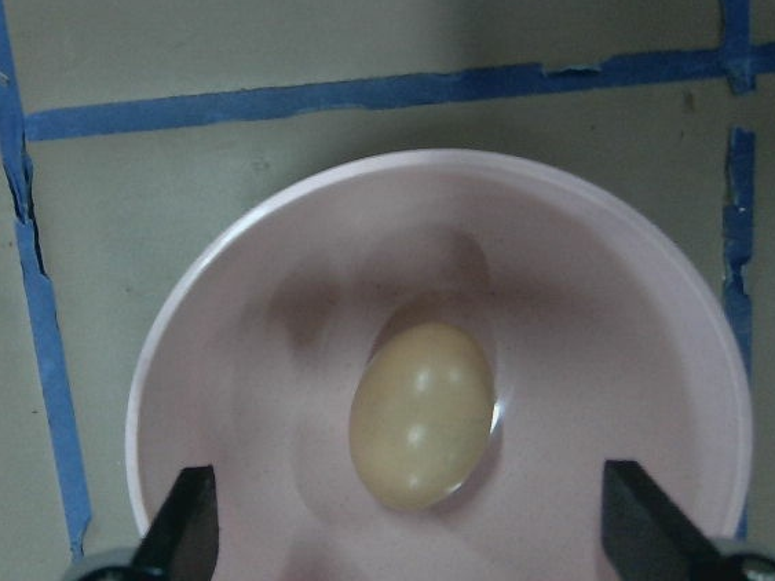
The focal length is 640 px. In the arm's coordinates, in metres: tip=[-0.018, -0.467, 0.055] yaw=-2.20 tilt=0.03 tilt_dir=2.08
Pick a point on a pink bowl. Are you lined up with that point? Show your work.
Pink bowl: pixel (600, 326)
Going straight down, the gripper lands at: (399, 438)
Error right in the picture ≈ 0.061 m
Error up in the picture ≈ 0.030 m
Picture right, in the arm's axes = (cos(yaw), sin(yaw)) = (cos(-2.20), sin(-2.20)) = (-0.589, -0.808)
Picture up, in the arm's axes = (-sin(yaw), cos(yaw)) = (0.808, -0.589)
Move = error right * picture right + error up * picture up = 0.061 * (-0.589, -0.808) + 0.030 * (0.808, -0.589) = (-0.012, -0.067) m
New position = tip + move = (-0.018, -0.467) + (-0.012, -0.067) = (-0.030, -0.534) m
Length of the move = sqrt((-0.012)^2 + (-0.067)^2) = 0.068 m
Lined up (within 0.02 m)? 0.068 >= 0.02, so no
